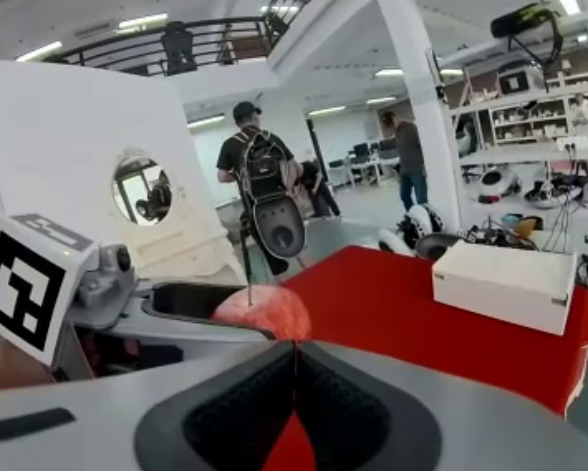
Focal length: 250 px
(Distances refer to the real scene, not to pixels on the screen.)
- Report the point-to-point distance between the spot at pixel [209, 158] and the spot at pixel [229, 307]. Roughly is fine.
- around 4.7 meters
- Need to know how much deeper the spot at pixel [482, 27] is than the spot at pixel [229, 307]. Roughly is fine.
- around 2.6 meters
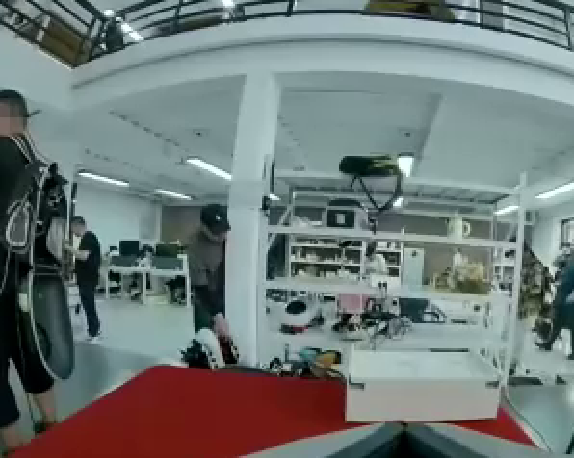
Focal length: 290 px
- Report the point-to-point distance between the spot at pixel [232, 281] and the spot at pixel [203, 152]. Roughly is fine.
- around 3.7 meters
- Need to know how much deeper the spot at pixel [232, 281] is than the spot at pixel [374, 395]. Roughly is fine.
- around 1.9 meters
